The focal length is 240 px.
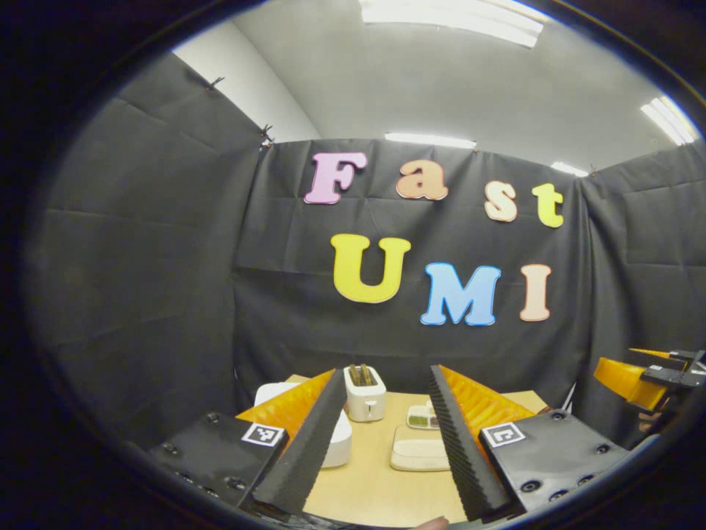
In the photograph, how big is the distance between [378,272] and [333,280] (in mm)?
217

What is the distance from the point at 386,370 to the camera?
103.2cm

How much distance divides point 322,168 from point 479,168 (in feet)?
2.86

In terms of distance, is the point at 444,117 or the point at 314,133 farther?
the point at 314,133

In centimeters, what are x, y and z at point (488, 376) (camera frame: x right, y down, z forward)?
(65.8, 64.3, 90.6)

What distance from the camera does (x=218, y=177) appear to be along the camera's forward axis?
38.89 inches

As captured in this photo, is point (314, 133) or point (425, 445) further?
point (314, 133)

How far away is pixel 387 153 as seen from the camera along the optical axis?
117.0 cm

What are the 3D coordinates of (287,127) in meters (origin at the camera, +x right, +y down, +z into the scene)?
(-0.833, -1.785, 2.216)

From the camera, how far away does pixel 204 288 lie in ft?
3.20

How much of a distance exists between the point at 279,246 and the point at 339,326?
55.2 cm

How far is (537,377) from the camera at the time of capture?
0.81m

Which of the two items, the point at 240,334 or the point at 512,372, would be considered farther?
the point at 240,334

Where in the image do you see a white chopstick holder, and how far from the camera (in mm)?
(364, 394), 690 mm

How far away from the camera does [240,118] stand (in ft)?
3.30

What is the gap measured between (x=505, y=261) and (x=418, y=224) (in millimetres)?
470

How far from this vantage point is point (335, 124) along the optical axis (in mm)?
2732

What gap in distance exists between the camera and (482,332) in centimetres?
94.2
